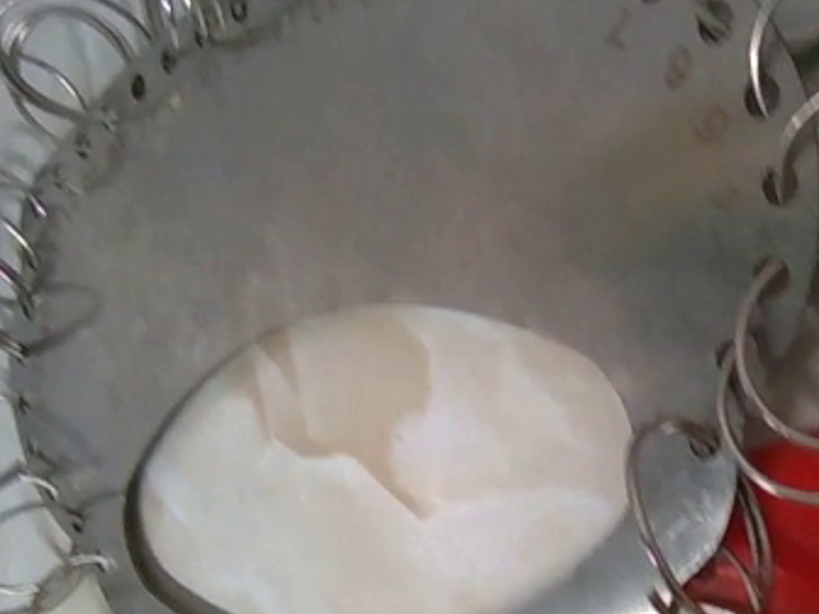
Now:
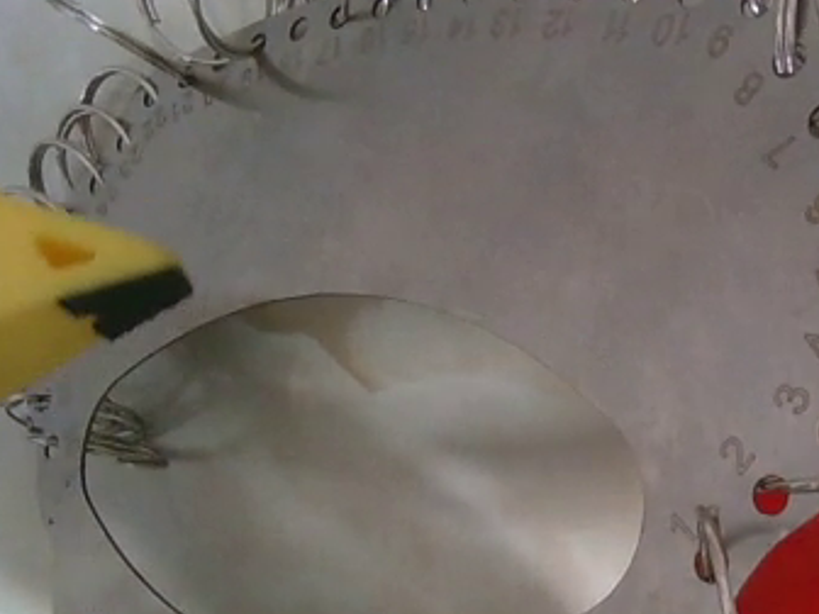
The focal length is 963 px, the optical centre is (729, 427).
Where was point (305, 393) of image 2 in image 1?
[352, 525]
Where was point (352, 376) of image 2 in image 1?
[399, 500]
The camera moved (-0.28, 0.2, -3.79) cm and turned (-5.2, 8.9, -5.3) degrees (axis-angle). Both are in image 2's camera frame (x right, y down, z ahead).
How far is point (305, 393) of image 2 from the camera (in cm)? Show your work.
In image 1: (352, 525)
Lens distortion: small
Corrected for the turn = (352, 525) rotated by (5.2, -8.9, 5.3) degrees = (165, 396)
Shift in x = 165 - 305 = -140 px
Pixels from centre = 165 - 729 = -564 px
Depth = (focal length * move right - pixels from centre * move ahead) / shift = (963 * (-0.28) - (-564) * (-3.79)) / (-140) = (-269.64 - 2137.56) / (-140) = -2407.2 / (-140) = 17.2 cm
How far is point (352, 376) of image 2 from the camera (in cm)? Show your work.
In image 1: (399, 500)
Lens distortion: small
Corrected for the turn = (399, 500) rotated by (5.2, -8.9, 5.3) degrees = (220, 374)
Shift in x = 220 - 352 = -132 px
Pixels from centre = 220 - 729 = -509 px
Depth = (focal length * move right - pixels from centre * move ahead) / shift = (963 * (-0.28) - (-509) * (-3.79)) / (-132) = (-269.64 - 1929.11) / (-132) = -2198.75 / (-132) = 16.7 cm
